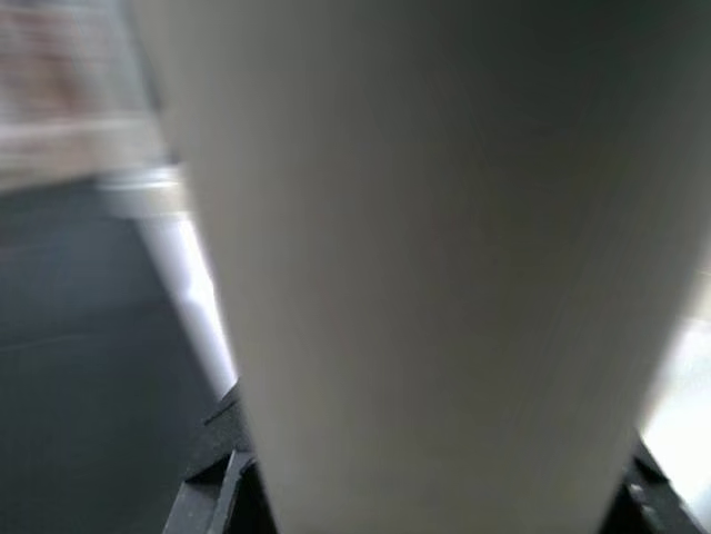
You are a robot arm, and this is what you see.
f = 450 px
**Question:** For this image, is the surface at (542,167) less than 4 inches away from the camera?
**Answer:** yes

**Question:** Estimate the distance that separates the surface at (416,28) and the surface at (296,437). Round it.
**Answer:** 2 inches or so.

**Question:** does the camera sit more than 0.7 inches from the surface at (679,197)
**Answer:** yes

**Question:** Which one is more distant from the lens: the surface at (416,28) or the surface at (296,437)?
**Answer:** The surface at (296,437) is further.

**Question:** need distance the surface at (636,327) to the surface at (399,201)
Round it.
**Answer:** Somewhere around 1 inch.

**Question:** the surface at (399,201) further than 3 inches from cam
**Answer:** no

**Question:** What is the direct line distance between the surface at (533,379) and the surface at (542,167)? Round it.
**Answer:** My estimate is 1 inch.

**Question:** At what distance from the camera does the surface at (533,379) appear? Round it.
**Answer:** 2 inches from the camera.

